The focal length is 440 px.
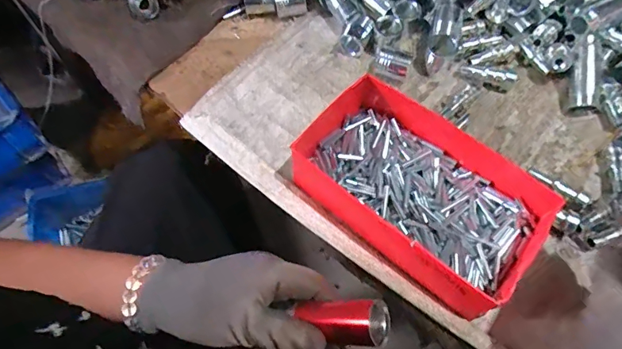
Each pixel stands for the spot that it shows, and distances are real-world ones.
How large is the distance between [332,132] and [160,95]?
0.19 meters

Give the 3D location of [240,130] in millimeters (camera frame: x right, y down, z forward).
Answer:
(-67, -42, 425)

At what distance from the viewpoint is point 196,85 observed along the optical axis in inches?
18.69

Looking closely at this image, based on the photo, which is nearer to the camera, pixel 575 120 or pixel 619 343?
pixel 619 343

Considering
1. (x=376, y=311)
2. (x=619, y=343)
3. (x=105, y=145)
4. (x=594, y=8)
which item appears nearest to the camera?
(x=619, y=343)

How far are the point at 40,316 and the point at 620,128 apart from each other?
0.49 m

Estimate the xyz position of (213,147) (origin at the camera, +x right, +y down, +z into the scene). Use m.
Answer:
(-0.090, -0.025, 0.410)

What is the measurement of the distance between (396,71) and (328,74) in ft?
0.23

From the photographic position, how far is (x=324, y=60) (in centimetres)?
46.9

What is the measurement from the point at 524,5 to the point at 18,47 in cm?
103.3

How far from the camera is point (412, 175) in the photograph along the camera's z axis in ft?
1.23

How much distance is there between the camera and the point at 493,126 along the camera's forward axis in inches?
16.62

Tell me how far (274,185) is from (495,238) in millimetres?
189

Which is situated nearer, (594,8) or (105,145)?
(594,8)

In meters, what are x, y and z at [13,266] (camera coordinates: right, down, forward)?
(-0.226, 0.070, 0.336)

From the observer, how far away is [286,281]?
0.32 meters

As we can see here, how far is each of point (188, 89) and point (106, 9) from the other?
4.93 inches

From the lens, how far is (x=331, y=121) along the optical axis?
15.11 inches

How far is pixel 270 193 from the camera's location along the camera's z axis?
0.39 metres

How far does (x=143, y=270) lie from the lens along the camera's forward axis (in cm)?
32.8

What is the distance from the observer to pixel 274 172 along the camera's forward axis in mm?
399

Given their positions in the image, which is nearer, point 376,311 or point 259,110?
point 376,311

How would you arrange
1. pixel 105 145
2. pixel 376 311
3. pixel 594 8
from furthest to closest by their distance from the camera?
pixel 105 145, pixel 594 8, pixel 376 311
